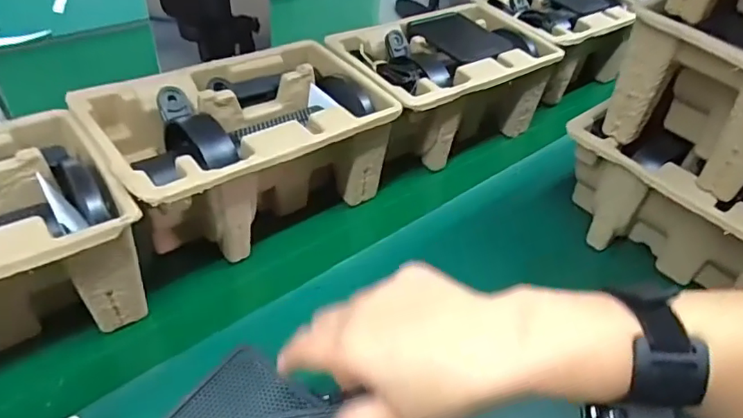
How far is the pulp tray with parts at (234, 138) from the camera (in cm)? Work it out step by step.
Edge pixels: (111, 171), (402, 107)
True size ≈ 26.2 cm
Apparent size = √((402 - 111)² + (171 - 107)²) = 298 px
Focal length ≈ 540 px
Distance = focal length × true size / apparent size = 540 × 26.2 / 298 = 47.5 cm
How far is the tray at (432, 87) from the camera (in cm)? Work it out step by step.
Edge pixels: (391, 129), (563, 54)
True size ≈ 21.1 cm
Apparent size = √((563 - 391)² + (129 - 54)²) = 188 px
Distance = focal length × true size / apparent size = 540 × 21.1 / 188 = 60.6 cm
